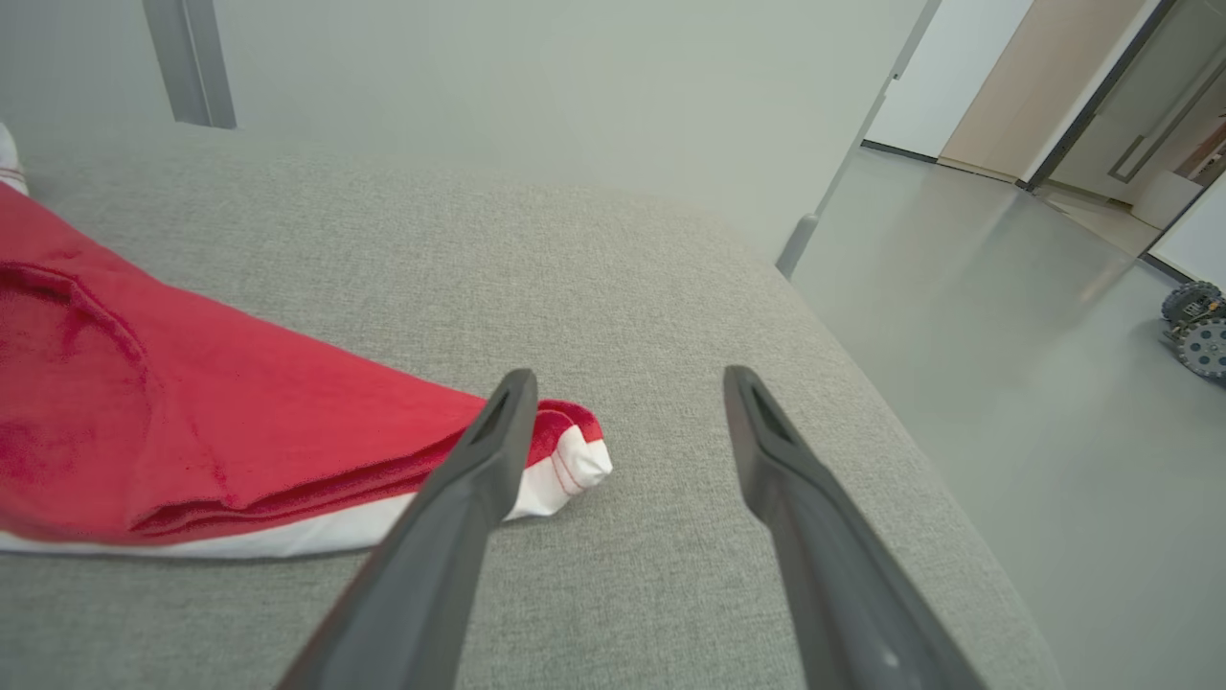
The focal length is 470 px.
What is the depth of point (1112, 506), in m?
1.191
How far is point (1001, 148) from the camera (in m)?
3.143
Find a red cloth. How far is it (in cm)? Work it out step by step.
Position in the image: (197, 427)
Opposite edges: (130, 543), (234, 309)
Size in pixels = √((234 - 130)² + (543 - 309)²) = 256 px
True size ≈ 8.1 cm
Distance = focal length × true size / size in pixels = 470 × 8.1 / 256 = 14.9 cm
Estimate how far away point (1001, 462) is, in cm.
126.4
